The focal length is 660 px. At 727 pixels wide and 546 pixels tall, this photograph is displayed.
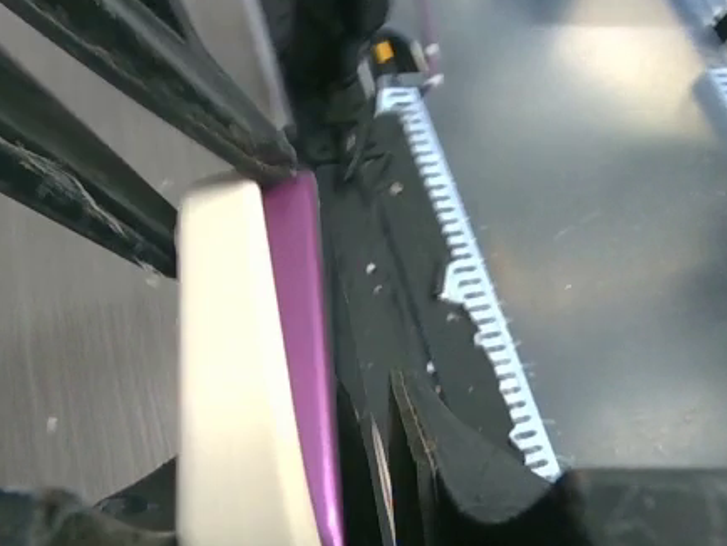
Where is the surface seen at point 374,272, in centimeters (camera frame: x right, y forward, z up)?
(0.8, 49.1, 0.0)

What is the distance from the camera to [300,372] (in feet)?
0.26

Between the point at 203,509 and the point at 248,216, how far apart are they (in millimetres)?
41

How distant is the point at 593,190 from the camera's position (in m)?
0.58

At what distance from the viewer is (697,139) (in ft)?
2.11

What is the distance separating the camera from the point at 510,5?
2.181 ft

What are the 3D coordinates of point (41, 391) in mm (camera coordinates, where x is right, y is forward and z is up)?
(-198, 397, -72)

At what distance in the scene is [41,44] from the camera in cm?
51.4

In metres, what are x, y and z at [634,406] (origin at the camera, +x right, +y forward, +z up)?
(0.202, 0.488, -0.100)

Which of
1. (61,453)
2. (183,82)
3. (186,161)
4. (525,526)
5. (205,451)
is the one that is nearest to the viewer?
(525,526)

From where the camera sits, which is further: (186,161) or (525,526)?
(186,161)

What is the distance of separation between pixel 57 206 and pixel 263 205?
30 millimetres

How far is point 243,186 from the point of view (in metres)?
0.10

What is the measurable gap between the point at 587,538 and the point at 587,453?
0.46 metres

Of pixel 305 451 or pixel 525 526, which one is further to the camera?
pixel 305 451

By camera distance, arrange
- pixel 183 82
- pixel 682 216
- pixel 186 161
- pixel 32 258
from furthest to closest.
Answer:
pixel 682 216, pixel 186 161, pixel 32 258, pixel 183 82

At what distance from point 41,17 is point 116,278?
38.4cm

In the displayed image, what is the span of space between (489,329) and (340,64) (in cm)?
23.6

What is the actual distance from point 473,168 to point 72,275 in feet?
1.06

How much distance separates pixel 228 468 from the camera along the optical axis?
0.218 feet

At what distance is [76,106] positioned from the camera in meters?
0.49

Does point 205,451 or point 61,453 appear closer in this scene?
point 205,451

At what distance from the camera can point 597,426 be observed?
47.4 centimetres
